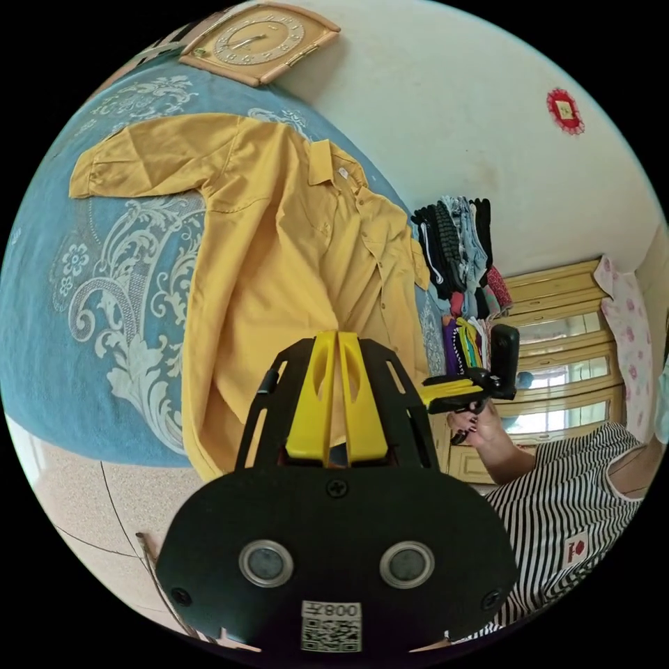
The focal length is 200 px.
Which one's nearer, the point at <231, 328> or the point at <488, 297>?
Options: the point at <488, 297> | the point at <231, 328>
the point at <231, 328>
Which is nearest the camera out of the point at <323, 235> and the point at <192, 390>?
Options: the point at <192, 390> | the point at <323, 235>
the point at <192, 390>
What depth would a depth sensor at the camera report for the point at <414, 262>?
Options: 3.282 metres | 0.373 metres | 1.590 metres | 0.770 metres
0.770 metres
